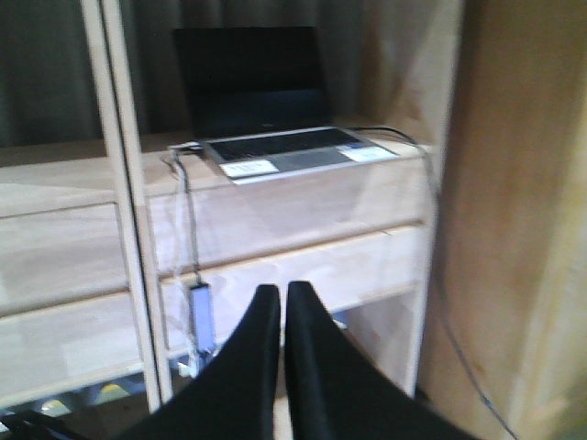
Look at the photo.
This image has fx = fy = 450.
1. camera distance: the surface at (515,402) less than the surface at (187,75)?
no
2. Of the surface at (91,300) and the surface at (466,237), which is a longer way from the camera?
the surface at (466,237)
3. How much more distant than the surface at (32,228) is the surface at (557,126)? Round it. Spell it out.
six inches
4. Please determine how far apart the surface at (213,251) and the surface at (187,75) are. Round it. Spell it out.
fourteen inches
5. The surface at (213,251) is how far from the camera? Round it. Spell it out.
thirty inches
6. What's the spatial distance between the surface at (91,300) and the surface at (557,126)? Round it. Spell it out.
thirty-three inches
